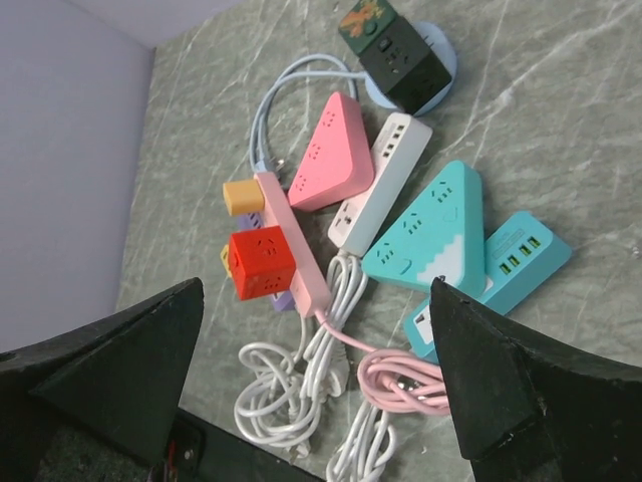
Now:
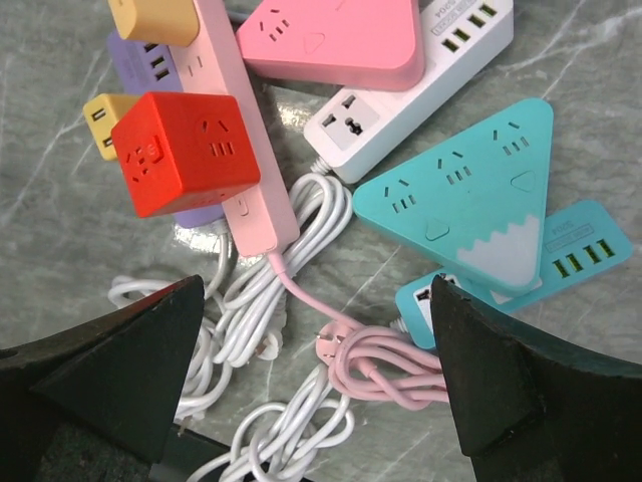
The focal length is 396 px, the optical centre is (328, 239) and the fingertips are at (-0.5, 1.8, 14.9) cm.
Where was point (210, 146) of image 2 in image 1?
[262, 252]
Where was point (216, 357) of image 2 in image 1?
[299, 396]
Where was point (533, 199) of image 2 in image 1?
[457, 224]
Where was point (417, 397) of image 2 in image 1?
[432, 402]
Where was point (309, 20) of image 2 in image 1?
[312, 173]
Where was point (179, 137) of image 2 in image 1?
[244, 250]
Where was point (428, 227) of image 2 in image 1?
[400, 266]
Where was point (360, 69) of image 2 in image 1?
[334, 187]
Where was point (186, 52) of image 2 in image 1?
[263, 213]
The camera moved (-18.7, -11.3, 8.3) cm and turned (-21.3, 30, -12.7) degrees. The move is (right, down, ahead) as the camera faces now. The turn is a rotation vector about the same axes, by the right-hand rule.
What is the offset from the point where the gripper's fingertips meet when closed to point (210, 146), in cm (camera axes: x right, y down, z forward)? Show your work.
Match in image 1: (262, 252)
Lens distortion: small
With the camera's turn undone = (262, 252) rotated by (21.3, -30, 12.7) degrees = (2, 27)
Parallax in x = 2 - 210 = -208 px
Pixels from centre = 2 - 328 = -326 px
Depth = (focal length * move right - pixels from centre * move ahead) / parallax = (396 * (-18.7) - (-326) * 8.3) / (-208) = (-7405.2 - (-2705.8)) / (-208) = -4699.4 / (-208) = 22.6 cm
Right of the camera = (x - centre x) * depth / focal length = (210 - 328) * 22.6 / 396 = -6.7 cm
Down from the camera = (y - centre y) * depth / focal length = (146 - 239) * 22.6 / 396 = -5.3 cm
From the fingertips = (right, down, depth) - fingertips = (-6.7, -5.3, 22.6) - (-0.5, 1.8, 14.9) = (-6.2, -7.1, 7.7) cm
Would closing now pinch that exact spot? no
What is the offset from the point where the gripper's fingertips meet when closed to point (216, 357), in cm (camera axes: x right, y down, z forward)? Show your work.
Match in image 1: (299, 396)
Lens distortion: small
With the camera's turn undone = (299, 396) rotated by (21.3, -30, 12.7) degrees = (46, 218)
Parallax in x = 46 - 216 = -170 px
Pixels from centre = 46 - 328 = -282 px
Depth = (focal length * move right - pixels from centre * move ahead) / parallax = (396 * (-18.7) - (-282) * 8.3) / (-170) = (-7405.2 - (-2340.6)) / (-170) = -5064.6 / (-170) = 29.8 cm
Right of the camera = (x - centre x) * depth / focal length = (216 - 328) * 29.8 / 396 = -8.4 cm
Down from the camera = (y - centre y) * depth / focal length = (357 - 239) * 29.8 / 396 = 8.9 cm
From the fingertips = (right, down, depth) - fingertips = (-8.4, 8.9, 29.8) - (-0.5, 1.8, 14.9) = (-7.9, 7.1, 14.9) cm
Would closing now pinch that exact spot? no
